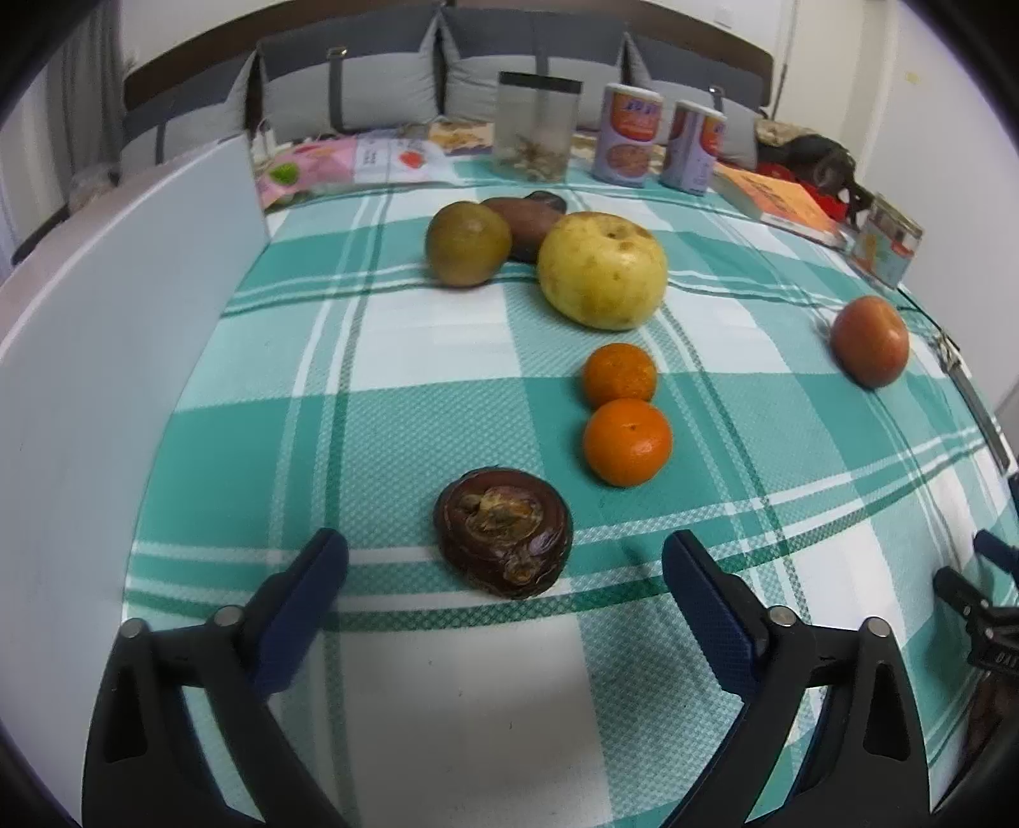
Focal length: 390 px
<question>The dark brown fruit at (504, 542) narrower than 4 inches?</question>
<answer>Yes.</answer>
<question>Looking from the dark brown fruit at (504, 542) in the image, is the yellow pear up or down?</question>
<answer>up</answer>
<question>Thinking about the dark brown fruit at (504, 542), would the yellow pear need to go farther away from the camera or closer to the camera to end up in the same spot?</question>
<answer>closer</answer>
